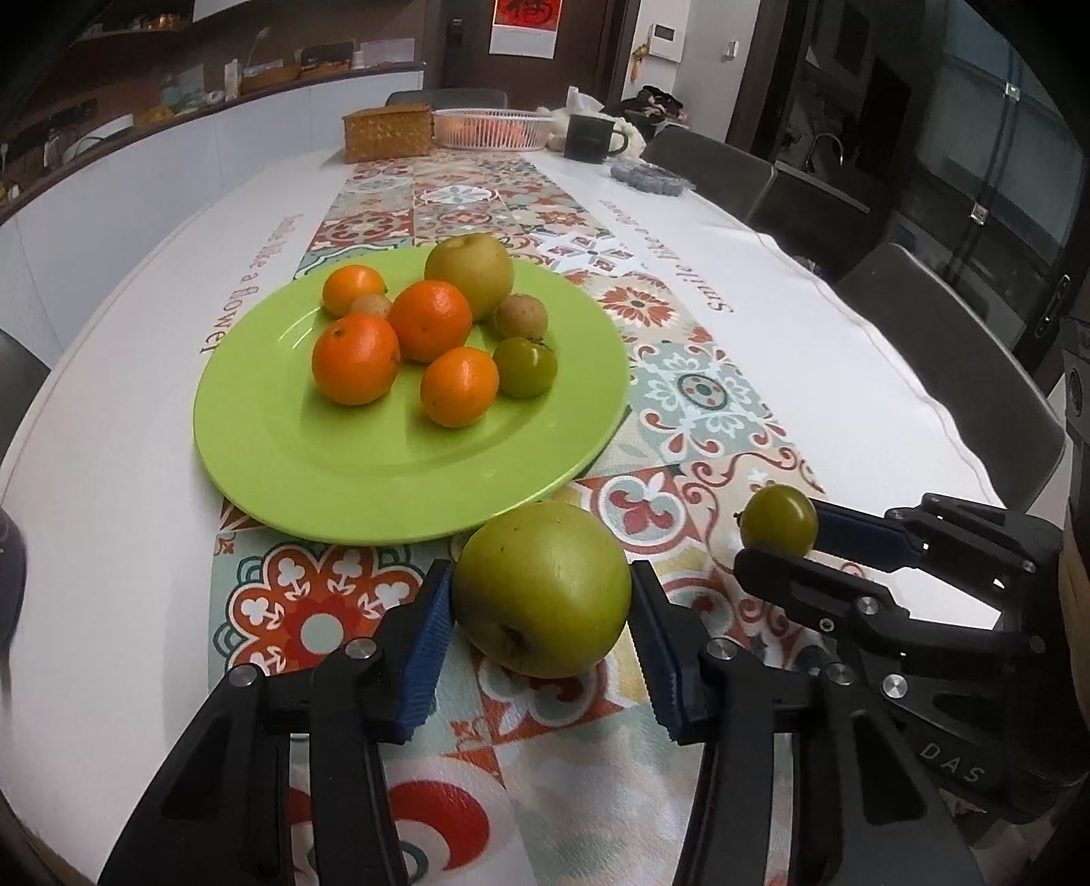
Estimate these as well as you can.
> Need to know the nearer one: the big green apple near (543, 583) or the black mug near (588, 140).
The big green apple is closest.
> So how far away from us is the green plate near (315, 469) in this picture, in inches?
Depth: 6 in.
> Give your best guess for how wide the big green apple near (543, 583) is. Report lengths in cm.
roughly 4 cm
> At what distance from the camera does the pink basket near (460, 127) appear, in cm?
Close to 59 cm.
